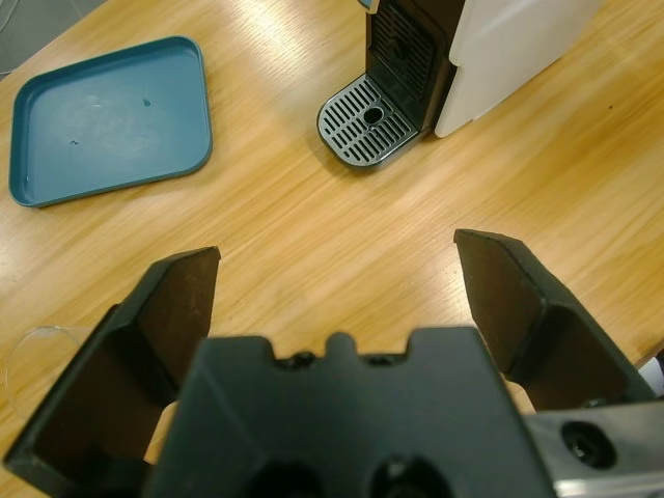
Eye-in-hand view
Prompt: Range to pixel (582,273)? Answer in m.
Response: 0.284m

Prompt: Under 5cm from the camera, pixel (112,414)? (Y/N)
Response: N

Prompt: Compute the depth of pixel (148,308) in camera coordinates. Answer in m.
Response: 0.078m

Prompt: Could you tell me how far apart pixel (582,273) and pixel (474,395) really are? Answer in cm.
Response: 31.4cm

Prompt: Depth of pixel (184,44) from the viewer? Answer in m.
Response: 0.347m

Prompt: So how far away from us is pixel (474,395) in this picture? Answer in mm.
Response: 47mm

